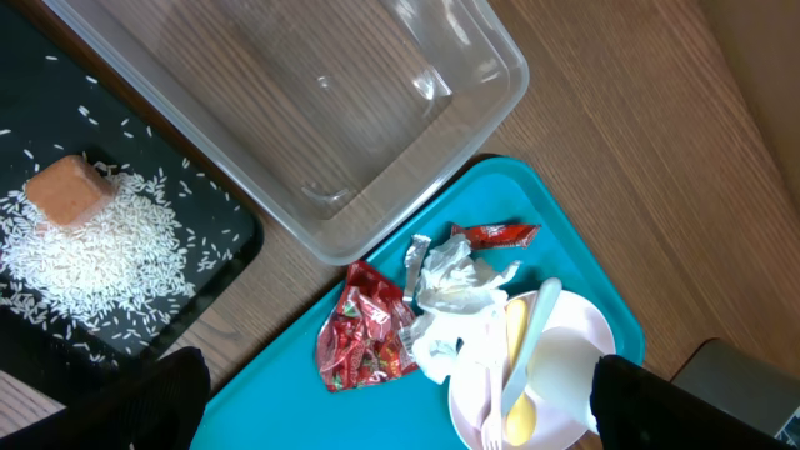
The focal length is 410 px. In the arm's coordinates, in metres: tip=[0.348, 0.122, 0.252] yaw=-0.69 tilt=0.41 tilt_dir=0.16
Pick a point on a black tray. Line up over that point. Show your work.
Black tray: at (48, 88)
Where the gripper would land: (325, 239)
Gap right in the image: about -0.179 m
Gap up in the image: about 0.097 m
Image right, in the arm's axes = (cos(yaw), sin(yaw)) = (cos(-0.69), sin(-0.69)) = (0.771, -0.637)
Image up, in the arm's axes = (-sin(yaw), cos(yaw)) = (0.637, 0.771)
Move = gap right * image right + gap up * image up = -0.179 * (0.771, -0.637) + 0.097 * (0.637, 0.771) = (-0.076, 0.189) m
Target = tip + move = (0.348, 0.122) + (-0.076, 0.189) = (0.272, 0.311) m
Length of the move = sqrt((-0.076)^2 + 0.189^2) = 0.204 m
Lined up already (within 0.02 m)? 0.204 >= 0.02, so no
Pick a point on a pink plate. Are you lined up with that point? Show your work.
Pink plate: at (576, 314)
Where the gripper would land: (325, 239)
Gap right in the image: about 0.252 m
Gap up in the image: about -0.099 m
Image right, in the arm's axes = (cos(yaw), sin(yaw)) = (cos(-0.69), sin(-0.69)) = (0.771, -0.637)
Image up, in the arm's axes = (-sin(yaw), cos(yaw)) = (0.637, 0.771)
Move = gap right * image right + gap up * image up = 0.252 * (0.771, -0.637) + (-0.099) * (0.637, 0.771) = (0.131, -0.237) m
Target = tip + move = (0.348, 0.122) + (0.131, -0.237) = (0.479, -0.115) m
Length of the move = sqrt(0.131^2 + (-0.237)^2) = 0.271 m
Lined up (within 0.02 m)? 0.271 >= 0.02, so no
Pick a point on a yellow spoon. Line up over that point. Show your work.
Yellow spoon: at (520, 419)
Where the gripper would land: (325, 239)
Gap right in the image: about 0.200 m
Gap up in the image: about -0.209 m
Image right, in the arm's axes = (cos(yaw), sin(yaw)) = (cos(-0.69), sin(-0.69)) = (0.771, -0.637)
Image up, in the arm's axes = (-sin(yaw), cos(yaw)) = (0.637, 0.771)
Move = gap right * image right + gap up * image up = 0.200 * (0.771, -0.637) + (-0.209) * (0.637, 0.771) = (0.021, -0.289) m
Target = tip + move = (0.348, 0.122) + (0.021, -0.289) = (0.369, -0.167) m
Length of the move = sqrt(0.021^2 + (-0.289)^2) = 0.290 m
Lined up already (within 0.02 m)? 0.290 >= 0.02, so no
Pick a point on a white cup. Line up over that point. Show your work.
White cup: at (563, 363)
Where the gripper would land: (325, 239)
Gap right in the image: about 0.216 m
Gap up in the image: about -0.131 m
Image right, in the arm's axes = (cos(yaw), sin(yaw)) = (cos(-0.69), sin(-0.69)) = (0.771, -0.637)
Image up, in the arm's axes = (-sin(yaw), cos(yaw)) = (0.637, 0.771)
Move = gap right * image right + gap up * image up = 0.216 * (0.771, -0.637) + (-0.131) * (0.637, 0.771) = (0.083, -0.239) m
Target = tip + move = (0.348, 0.122) + (0.083, -0.239) = (0.431, -0.117) m
Length of the move = sqrt(0.083^2 + (-0.239)^2) = 0.253 m
Lined up already (within 0.02 m)? 0.253 >= 0.02, so no
